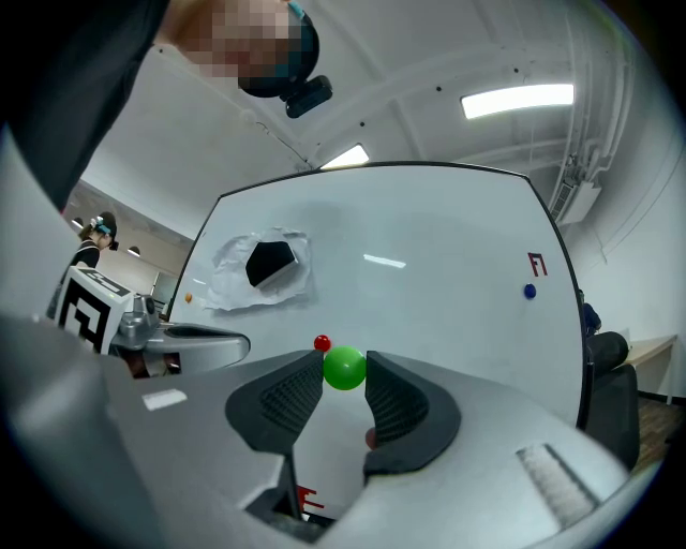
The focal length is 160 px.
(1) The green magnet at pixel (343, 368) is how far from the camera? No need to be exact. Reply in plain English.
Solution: About 100 millimetres.
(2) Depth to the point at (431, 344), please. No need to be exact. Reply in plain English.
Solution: The camera is 233 millimetres from the point at (431, 344).
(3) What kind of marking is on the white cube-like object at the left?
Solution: It has a bold black and white blocky square pattern, like a fiducial marker.
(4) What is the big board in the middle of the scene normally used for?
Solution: It is a whiteboard, normally used for writing and drawing with erasable markers.
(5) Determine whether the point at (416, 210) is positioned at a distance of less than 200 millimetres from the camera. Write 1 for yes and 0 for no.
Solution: 0
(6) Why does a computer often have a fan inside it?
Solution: The fan moves air through the computer to keep its parts from overheating.
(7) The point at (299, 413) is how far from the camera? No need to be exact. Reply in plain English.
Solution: The depth is 70 millimetres.
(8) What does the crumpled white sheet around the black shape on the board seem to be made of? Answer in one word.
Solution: Paper
